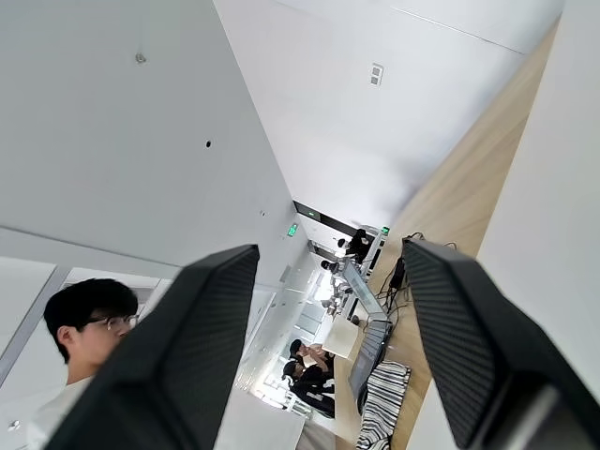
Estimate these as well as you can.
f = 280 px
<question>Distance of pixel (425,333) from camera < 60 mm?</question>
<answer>no</answer>
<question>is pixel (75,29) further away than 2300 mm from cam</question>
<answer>no</answer>
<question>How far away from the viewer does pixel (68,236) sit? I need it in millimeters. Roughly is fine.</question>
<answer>1297</answer>
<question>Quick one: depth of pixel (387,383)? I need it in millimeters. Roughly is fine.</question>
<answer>596</answer>
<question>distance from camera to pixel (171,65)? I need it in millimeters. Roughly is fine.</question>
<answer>1375</answer>
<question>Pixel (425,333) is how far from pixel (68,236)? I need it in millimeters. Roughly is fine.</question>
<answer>1665</answer>
